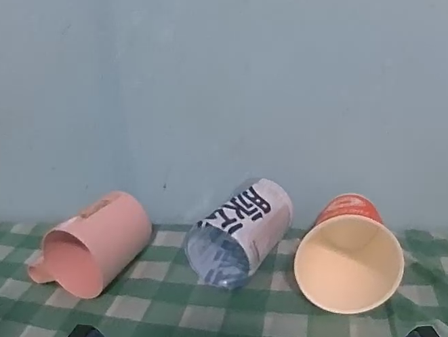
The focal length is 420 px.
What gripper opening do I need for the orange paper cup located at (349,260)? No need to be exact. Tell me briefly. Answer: Around 9 centimeters across.
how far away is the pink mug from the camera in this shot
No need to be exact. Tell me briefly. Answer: Estimated at 36 centimeters.
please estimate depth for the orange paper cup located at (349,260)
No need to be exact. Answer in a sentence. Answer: I'd estimate 37 centimeters.
